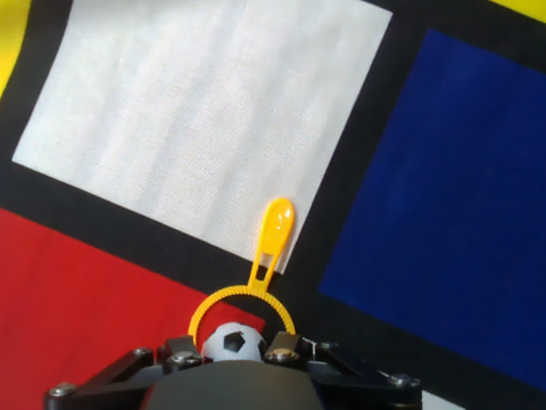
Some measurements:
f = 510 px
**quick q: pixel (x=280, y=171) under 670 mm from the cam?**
Yep.

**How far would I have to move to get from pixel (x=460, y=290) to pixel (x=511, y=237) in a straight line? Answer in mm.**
40 mm.

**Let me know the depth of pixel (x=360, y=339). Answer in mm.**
287 mm.

